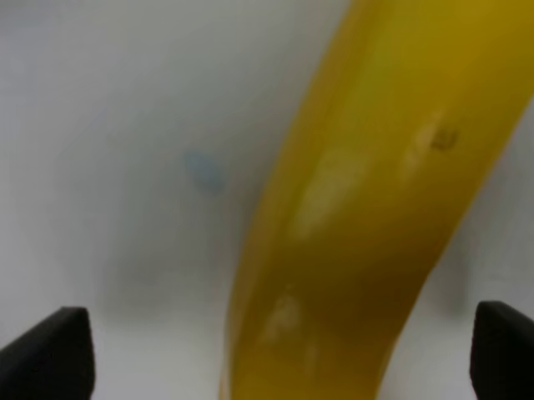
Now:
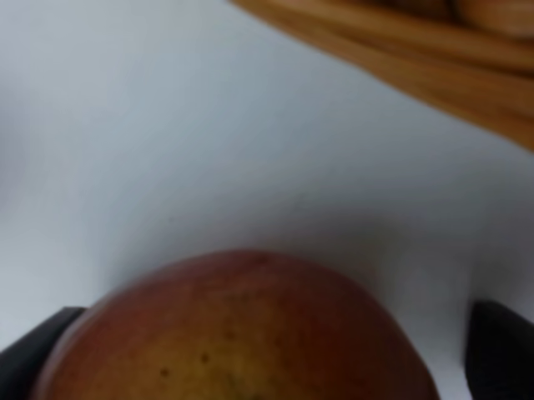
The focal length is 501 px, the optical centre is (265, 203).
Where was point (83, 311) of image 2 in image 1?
on the gripper
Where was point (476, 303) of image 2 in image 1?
on the gripper
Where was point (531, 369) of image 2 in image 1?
on the gripper
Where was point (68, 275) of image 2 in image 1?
out of view
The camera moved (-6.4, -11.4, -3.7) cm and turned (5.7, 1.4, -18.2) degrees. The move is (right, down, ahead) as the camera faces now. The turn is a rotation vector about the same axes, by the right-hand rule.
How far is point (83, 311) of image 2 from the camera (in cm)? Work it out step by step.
In image 1: it moves with the camera, so can't triangulate
Depth: about 11.4 cm
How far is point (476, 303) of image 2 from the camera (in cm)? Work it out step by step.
In image 1: it moves with the camera, so can't triangulate
Depth: about 11.9 cm
